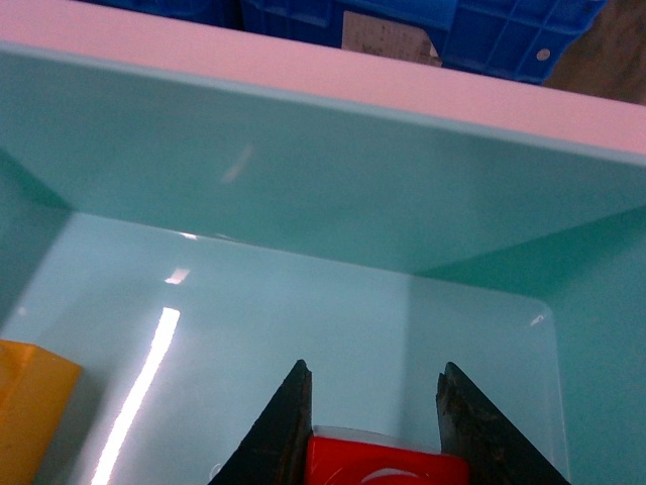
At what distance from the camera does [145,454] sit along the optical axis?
0.550 ft

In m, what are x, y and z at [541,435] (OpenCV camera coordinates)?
(0.092, 0.078, 0.177)

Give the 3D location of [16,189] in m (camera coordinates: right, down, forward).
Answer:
(-0.151, -0.032, 0.199)

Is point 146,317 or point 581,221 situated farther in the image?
point 146,317

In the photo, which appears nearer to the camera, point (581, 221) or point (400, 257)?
point (581, 221)

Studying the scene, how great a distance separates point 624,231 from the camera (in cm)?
15.2

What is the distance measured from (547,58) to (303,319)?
379mm

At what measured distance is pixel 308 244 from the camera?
0.633 ft

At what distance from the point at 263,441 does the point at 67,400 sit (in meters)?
0.147

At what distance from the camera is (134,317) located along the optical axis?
189 mm

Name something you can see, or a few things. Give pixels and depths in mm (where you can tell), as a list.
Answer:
- pale label (389, 40)
- red block (384, 462): 73 mm
- dark blue crate (475, 30)

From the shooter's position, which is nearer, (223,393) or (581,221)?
(581,221)

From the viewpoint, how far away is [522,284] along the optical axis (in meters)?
0.192

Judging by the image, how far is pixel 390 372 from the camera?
0.603 feet

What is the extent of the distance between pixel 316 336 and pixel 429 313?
55 mm

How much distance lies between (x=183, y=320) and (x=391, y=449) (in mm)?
138

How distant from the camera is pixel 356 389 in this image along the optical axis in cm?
18.1

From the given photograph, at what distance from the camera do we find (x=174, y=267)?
0.199 m
